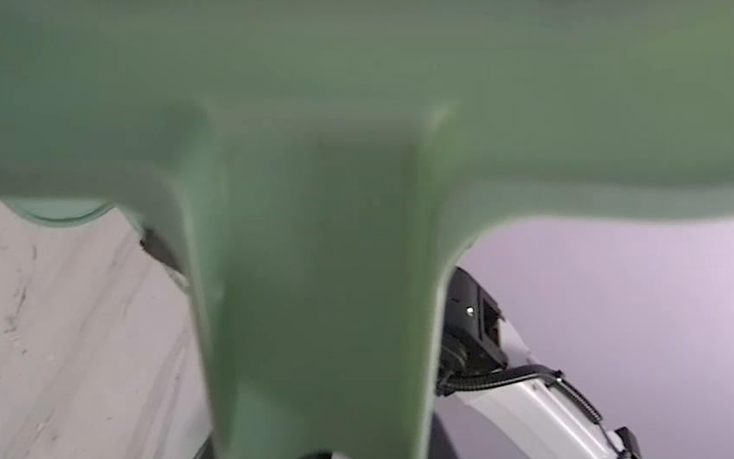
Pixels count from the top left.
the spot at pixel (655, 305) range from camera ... 79.5 cm
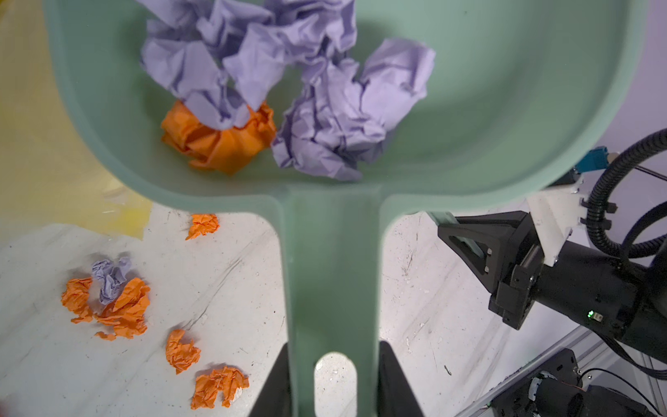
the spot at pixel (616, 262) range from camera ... 20.9 cm
